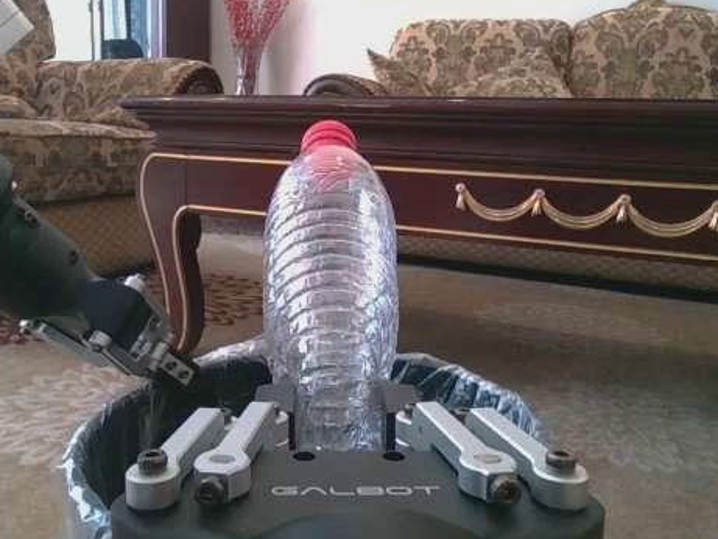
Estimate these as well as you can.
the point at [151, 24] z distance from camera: 9.9 feet
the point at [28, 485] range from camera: 2.5 feet
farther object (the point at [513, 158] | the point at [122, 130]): the point at [122, 130]
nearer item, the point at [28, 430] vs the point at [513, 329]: the point at [28, 430]
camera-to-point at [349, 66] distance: 10.2 feet
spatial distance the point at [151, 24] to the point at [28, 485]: 9.2 feet
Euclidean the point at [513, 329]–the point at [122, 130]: 3.8 feet
